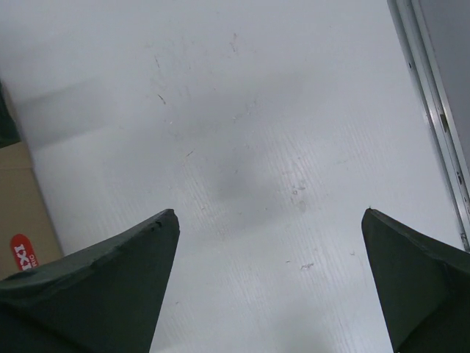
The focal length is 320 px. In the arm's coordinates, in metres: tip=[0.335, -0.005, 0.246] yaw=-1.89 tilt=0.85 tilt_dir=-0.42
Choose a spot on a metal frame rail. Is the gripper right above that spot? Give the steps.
Metal frame rail: at (438, 126)
Spot straight below the gripper: (253, 187)
Offset right in the picture ~ 0.236 m
Offset up in the picture ~ 0.074 m
Picture right, in the arm's axes = (cos(yaw), sin(yaw)) = (cos(-1.89), sin(-1.89)) = (-0.314, -0.949)
Picture up, in the arm's axes = (-sin(yaw), cos(yaw)) = (0.949, -0.314)
Move = offset right * picture right + offset up * picture up = 0.236 * (-0.314, -0.949) + 0.074 * (0.949, -0.314) = (-0.004, -0.247) m
Goal = tip + move = (0.335, -0.005) + (-0.004, -0.247) = (0.331, -0.252) m
Length of the move = sqrt((-0.004)**2 + (-0.247)**2) = 0.247 m
Lined up (within 0.02 m)? 0.247 >= 0.02, so no
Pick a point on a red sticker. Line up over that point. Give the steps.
Red sticker: at (25, 251)
Spot straight below the gripper: (253, 187)
Offset right in the picture ~ -0.217 m
Offset up in the picture ~ -0.054 m
Picture right, in the arm's axes = (cos(yaw), sin(yaw)) = (cos(-1.89), sin(-1.89)) = (-0.314, -0.949)
Picture up, in the arm's axes = (-sin(yaw), cos(yaw)) = (0.949, -0.314)
Move = offset right * picture right + offset up * picture up = -0.217 * (-0.314, -0.949) + (-0.054) * (0.949, -0.314) = (0.017, 0.223) m
Goal = tip + move = (0.335, -0.005) + (0.017, 0.223) = (0.352, 0.218) m
Length of the move = sqrt(0.017**2 + 0.223**2) = 0.224 m
Lined up before the move (within 0.02 m)? 0.224 >= 0.02, so no
